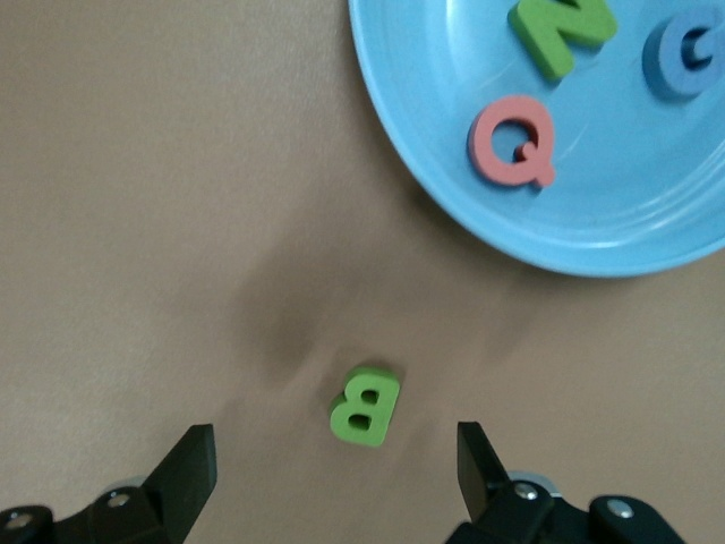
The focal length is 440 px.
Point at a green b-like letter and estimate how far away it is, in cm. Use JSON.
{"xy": [360, 413], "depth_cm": 18.1}
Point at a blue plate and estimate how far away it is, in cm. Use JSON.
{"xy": [632, 206], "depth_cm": 18.0}
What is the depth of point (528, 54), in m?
0.17
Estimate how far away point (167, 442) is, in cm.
18.4
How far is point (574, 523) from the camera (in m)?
0.10
